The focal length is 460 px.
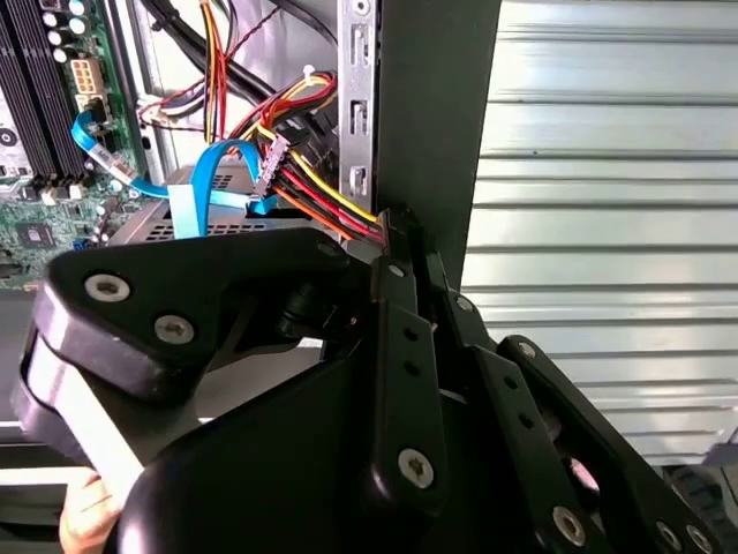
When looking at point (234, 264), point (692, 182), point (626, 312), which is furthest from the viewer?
point (626, 312)

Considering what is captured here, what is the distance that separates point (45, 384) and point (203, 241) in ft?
0.120

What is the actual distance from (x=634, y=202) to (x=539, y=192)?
0.081 meters

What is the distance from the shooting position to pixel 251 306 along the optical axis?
99mm

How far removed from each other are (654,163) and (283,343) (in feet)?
1.149

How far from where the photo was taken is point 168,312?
73 mm

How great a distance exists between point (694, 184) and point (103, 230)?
0.452 meters

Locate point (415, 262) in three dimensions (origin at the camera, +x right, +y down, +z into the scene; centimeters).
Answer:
(1.6, -0.4, 14.8)

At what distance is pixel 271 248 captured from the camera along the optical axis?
102 millimetres

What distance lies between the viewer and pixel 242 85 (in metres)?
0.244

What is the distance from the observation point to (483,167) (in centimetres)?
34.0

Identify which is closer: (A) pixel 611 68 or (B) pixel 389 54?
(B) pixel 389 54

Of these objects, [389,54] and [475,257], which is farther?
[475,257]

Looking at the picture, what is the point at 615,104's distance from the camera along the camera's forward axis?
0.319 metres

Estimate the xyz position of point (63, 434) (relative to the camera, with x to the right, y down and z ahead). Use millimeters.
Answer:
(-51, 27, 76)

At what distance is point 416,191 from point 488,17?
0.189 ft

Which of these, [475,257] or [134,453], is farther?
[475,257]

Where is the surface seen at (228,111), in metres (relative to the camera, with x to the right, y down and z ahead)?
(-0.083, -0.097, 0.271)

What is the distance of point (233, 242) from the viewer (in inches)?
3.81

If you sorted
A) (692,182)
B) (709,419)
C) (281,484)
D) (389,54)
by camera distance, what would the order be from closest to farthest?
(281,484) → (389,54) → (692,182) → (709,419)

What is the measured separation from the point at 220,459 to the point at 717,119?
1.334ft

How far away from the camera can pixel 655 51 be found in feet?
0.988

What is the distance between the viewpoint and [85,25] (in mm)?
262
